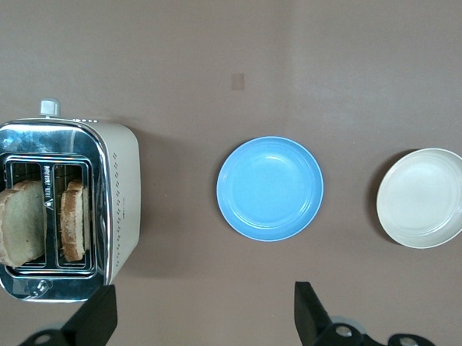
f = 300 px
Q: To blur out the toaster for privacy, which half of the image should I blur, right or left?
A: Left
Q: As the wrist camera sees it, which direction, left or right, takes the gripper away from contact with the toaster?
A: Right
